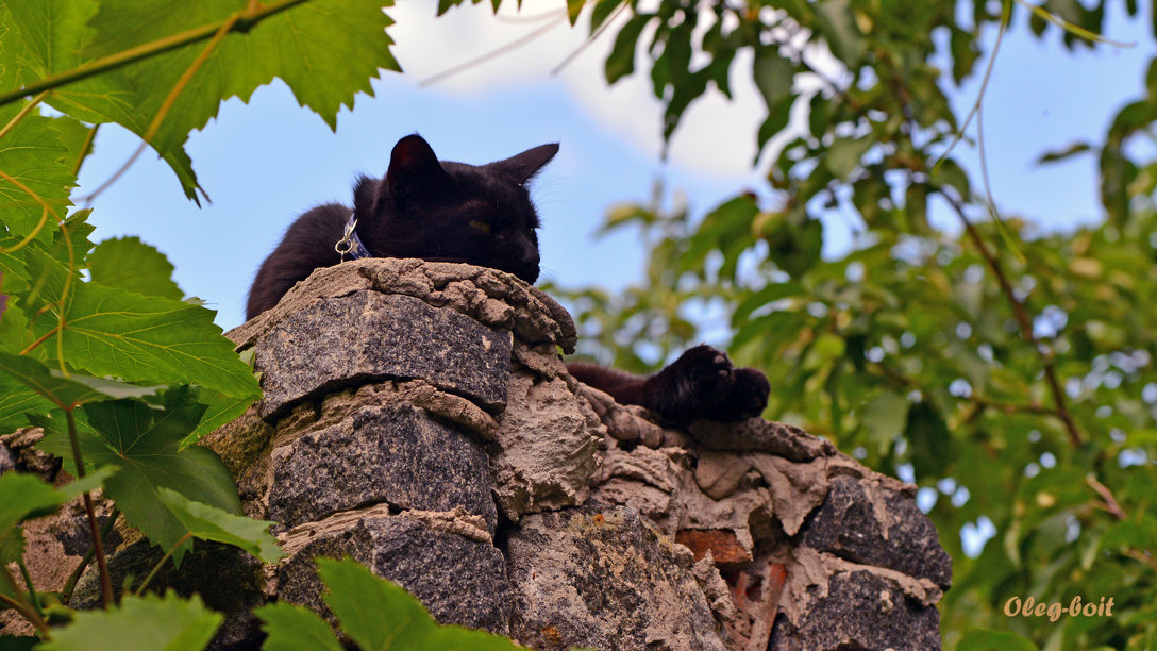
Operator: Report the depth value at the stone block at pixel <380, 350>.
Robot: 74.3 centimeters
